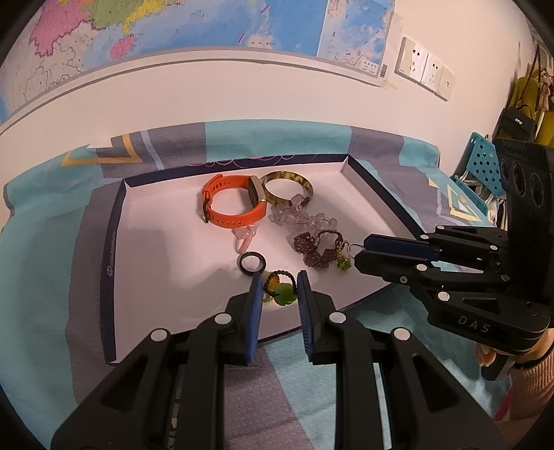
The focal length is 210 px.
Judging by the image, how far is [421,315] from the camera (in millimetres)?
159

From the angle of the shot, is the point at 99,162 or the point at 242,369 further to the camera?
the point at 99,162

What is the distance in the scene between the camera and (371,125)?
37.4 centimetres

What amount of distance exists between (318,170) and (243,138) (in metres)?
0.118

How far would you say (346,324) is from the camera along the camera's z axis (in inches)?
2.88

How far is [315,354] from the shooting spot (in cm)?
6.6

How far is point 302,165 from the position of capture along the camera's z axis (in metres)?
0.270

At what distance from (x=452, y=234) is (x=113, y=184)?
1.224ft

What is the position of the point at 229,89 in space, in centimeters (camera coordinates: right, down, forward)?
(-6.9, -18.8, 25.0)

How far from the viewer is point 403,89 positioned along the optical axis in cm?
32.6

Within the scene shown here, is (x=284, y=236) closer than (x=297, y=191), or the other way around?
(x=284, y=236)

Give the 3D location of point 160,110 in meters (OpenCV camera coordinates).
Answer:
(-0.164, -0.157, 0.232)

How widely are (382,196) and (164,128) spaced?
0.308m

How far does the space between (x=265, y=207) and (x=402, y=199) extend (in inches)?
8.74

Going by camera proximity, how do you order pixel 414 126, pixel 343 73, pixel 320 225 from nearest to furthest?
pixel 320 225 < pixel 343 73 < pixel 414 126

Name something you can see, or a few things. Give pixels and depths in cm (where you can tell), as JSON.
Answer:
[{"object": "clear bead bracelet", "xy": [301, 218]}, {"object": "white tray", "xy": [111, 263], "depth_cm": 12.5}, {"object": "mottled bangle", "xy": [307, 187]}, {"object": "green bead pendant", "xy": [286, 294], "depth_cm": 12.8}, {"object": "blue perforated crate", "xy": [481, 163]}, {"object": "orange watch", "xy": [235, 218], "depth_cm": 18.7}]

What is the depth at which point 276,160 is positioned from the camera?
25.1cm

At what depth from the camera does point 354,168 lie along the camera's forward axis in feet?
0.931
